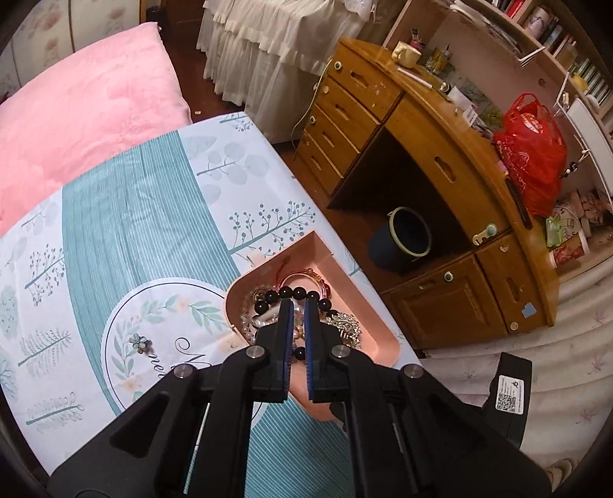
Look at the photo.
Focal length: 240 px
> Could you estimate how far the small flower earring at (139, 342) is from the camera? (in cm) No need to be exact. Format: JSON
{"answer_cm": 20}
> Which one is deeper in the image, the wooden desk at (441, 126) or the pink tray at (360, 299)? Format: JSON
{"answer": "wooden desk"}
> Range to the tablecloth at (127, 238)? (in cm) No need to be exact. Format: JSON
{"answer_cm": 24}
> Need depth of the dark bin at (402, 238) from the camera. (in cm) No need to be exact. Format: JSON
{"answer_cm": 103}
> Need the closer of the surface at (443, 278) and the surface at (215, 273) to the camera. Format: JSON
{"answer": "surface at (215, 273)"}
